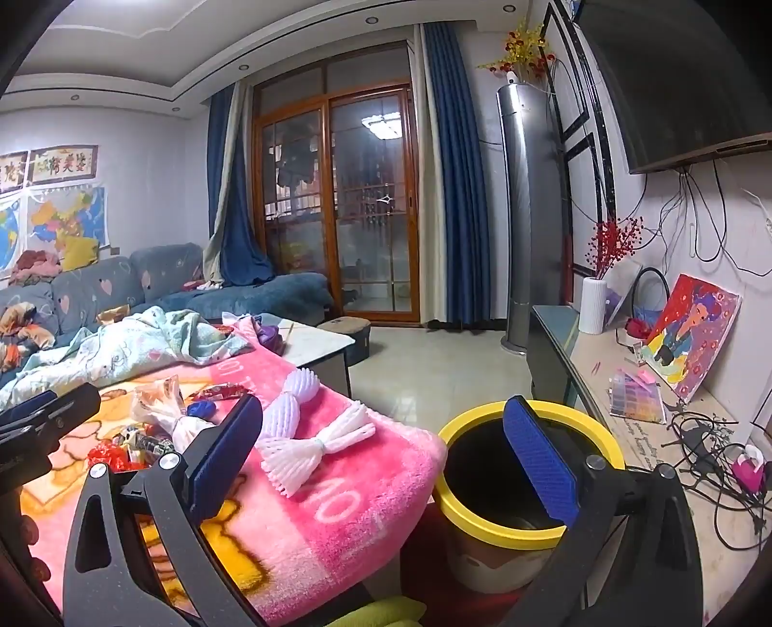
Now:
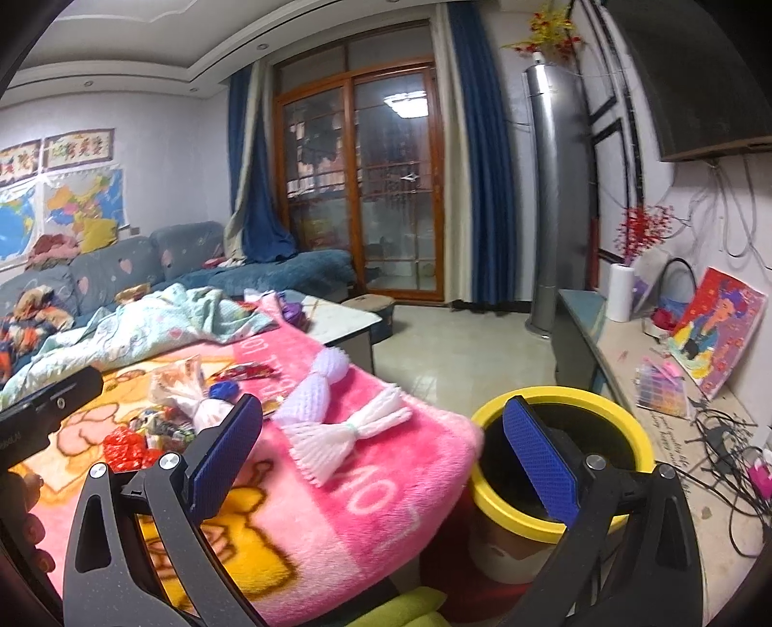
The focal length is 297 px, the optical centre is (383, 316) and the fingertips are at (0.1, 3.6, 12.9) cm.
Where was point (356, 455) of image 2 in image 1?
[324, 469]
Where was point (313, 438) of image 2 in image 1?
[282, 452]
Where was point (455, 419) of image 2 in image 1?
[420, 434]
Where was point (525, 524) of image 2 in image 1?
[497, 533]
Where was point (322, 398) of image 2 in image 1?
[292, 416]
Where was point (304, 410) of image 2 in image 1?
[275, 427]
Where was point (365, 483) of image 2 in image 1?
[332, 494]
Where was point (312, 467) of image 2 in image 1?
[281, 479]
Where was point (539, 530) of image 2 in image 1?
[514, 538]
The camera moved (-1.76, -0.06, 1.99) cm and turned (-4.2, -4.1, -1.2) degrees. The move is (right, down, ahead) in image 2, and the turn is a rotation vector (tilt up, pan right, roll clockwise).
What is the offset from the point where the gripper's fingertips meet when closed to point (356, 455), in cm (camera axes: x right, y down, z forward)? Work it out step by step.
Same point in image 1: (324, 469)
Lens distortion: too large to triangulate
Depth ~ 27.2 cm
Right of the camera ~ -2.6 cm
Down from the camera ~ 13.9 cm
Offset = (right, down, depth) - fingertips = (-2.6, 13.9, 27.2) - (0.1, 3.6, 12.9) = (-2.7, 10.3, 14.3) cm
Between the fingers? no
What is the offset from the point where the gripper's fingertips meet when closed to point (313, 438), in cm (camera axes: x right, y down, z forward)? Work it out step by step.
Same point in image 1: (282, 452)
Lens distortion: too large to triangulate
Depth ~ 24.9 cm
Right of the camera ~ -6.3 cm
Down from the camera ~ 11.1 cm
Offset = (right, down, depth) - fingertips = (-6.3, 11.1, 24.9) - (0.1, 3.6, 12.9) = (-6.4, 7.5, 12.0) cm
Between the fingers? no
